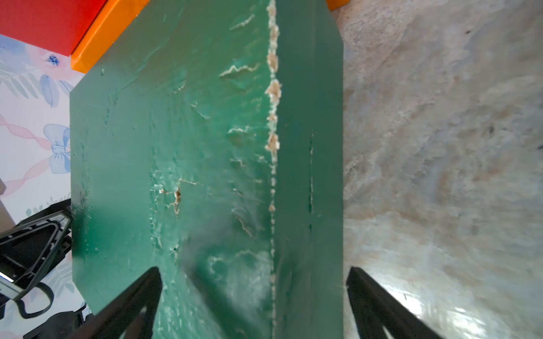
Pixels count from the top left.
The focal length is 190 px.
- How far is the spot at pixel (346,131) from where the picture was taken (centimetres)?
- 16.1 centimetres
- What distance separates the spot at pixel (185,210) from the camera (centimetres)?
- 9.8 centimetres
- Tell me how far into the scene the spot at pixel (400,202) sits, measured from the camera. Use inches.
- 5.5 inches
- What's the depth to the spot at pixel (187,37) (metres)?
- 0.096 metres
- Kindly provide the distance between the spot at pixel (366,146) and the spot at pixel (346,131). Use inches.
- 0.8 inches
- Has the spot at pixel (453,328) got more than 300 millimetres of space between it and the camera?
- no
